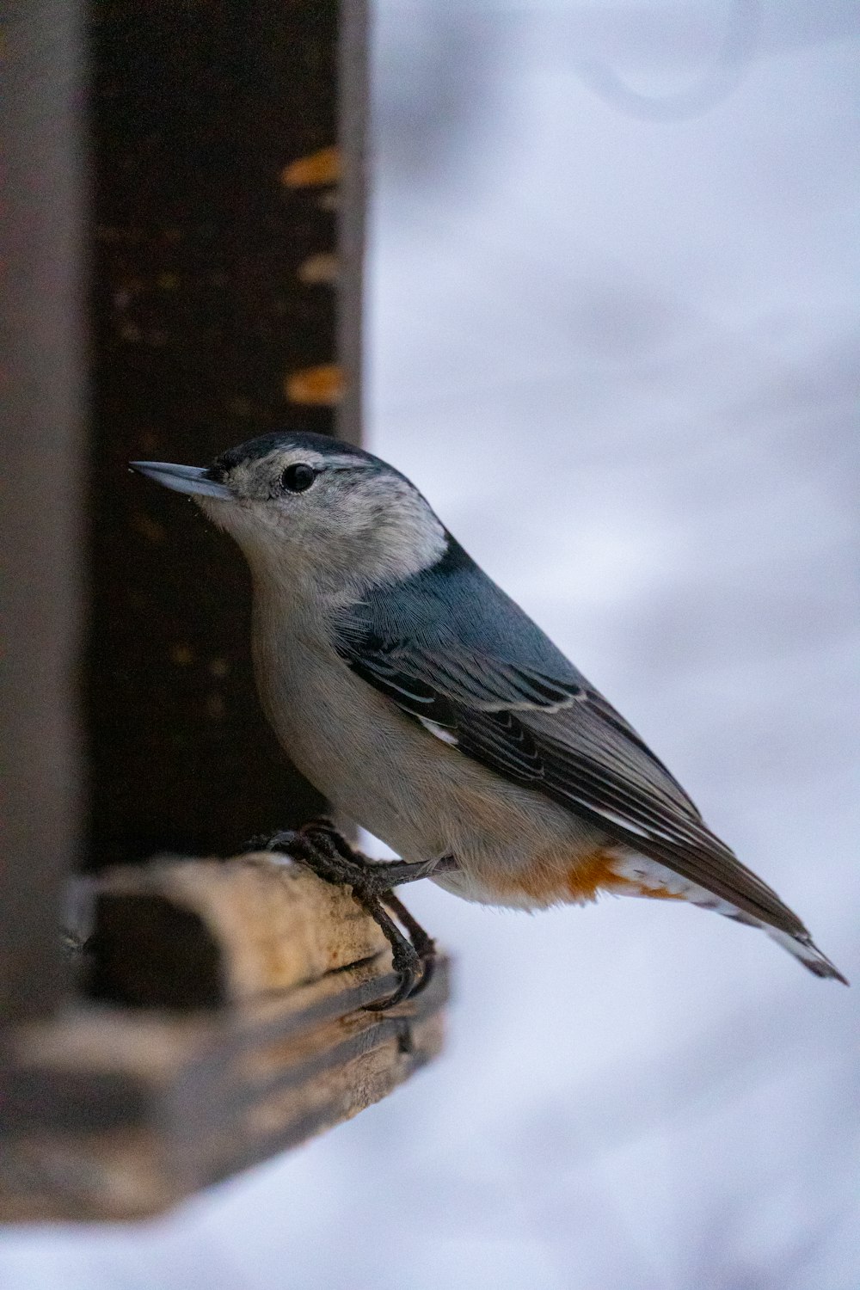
Could you tell me the width of the small bird @ <445, 711>, in inches? 1.9 inches
Let me know the depth of the small bird @ <445, 711>. I need it in inches. 12.0 inches
How long is the small bird @ <445, 711> at its longest point, in inches? 5.1 inches
